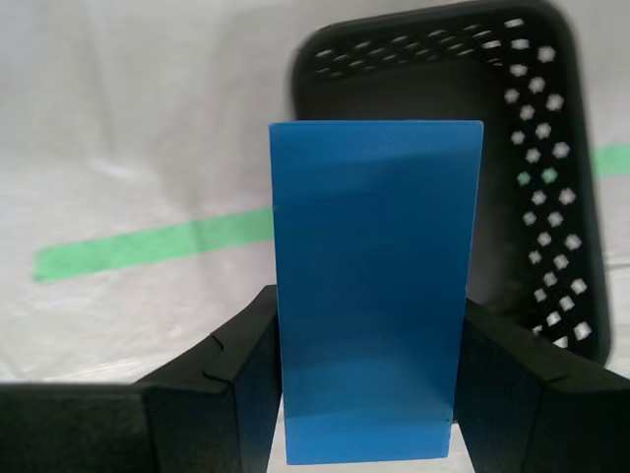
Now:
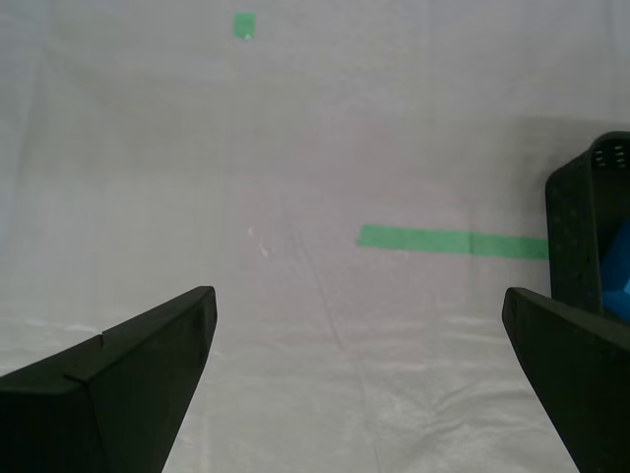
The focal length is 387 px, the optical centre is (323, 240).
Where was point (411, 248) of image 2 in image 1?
[117, 265]
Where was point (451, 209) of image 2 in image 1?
[160, 193]
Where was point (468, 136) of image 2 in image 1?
[160, 69]
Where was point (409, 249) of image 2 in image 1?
[114, 267]
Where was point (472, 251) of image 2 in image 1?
[201, 248]
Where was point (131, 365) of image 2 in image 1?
on the gripper
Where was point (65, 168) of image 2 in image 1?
out of view
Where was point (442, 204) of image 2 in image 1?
[145, 189]
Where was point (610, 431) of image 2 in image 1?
on the gripper
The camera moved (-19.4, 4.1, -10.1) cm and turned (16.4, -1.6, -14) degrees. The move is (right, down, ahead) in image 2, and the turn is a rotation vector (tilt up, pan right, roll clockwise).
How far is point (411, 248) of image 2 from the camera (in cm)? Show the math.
In image 1: (117, 265)
Lens distortion: small
Corrected for the turn = (117, 265) rotated by (-16.4, 1.6, 14) degrees = (109, 327)
Disparity in x = 109 − 411 = -302 px
Pixels from centre = 109 − 323 = -214 px
Depth = (focal length × move right − pixels from centre × move ahead) / disparity = (387 × (-19.4) − (-214) × (-10.1)) / (-302) = (-7507.8 − 2161.4) / (-302) = -9669.2 / (-302) = 32.0 cm
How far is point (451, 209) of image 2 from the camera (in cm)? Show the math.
In image 1: (160, 193)
Lens distortion: small
Corrected for the turn = (160, 193) rotated by (-16.4, 1.6, 14) degrees = (176, 267)
Disparity in x = 176 − 451 = -275 px
Pixels from centre = 176 − 323 = -147 px
Depth = (focal length × move right − pixels from centre × move ahead) / disparity = (387 × (-19.4) − (-147) × (-10.1)) / (-275) = (-7507.8 − 1484.7) / (-275) = -8992.5 / (-275) = 32.7 cm
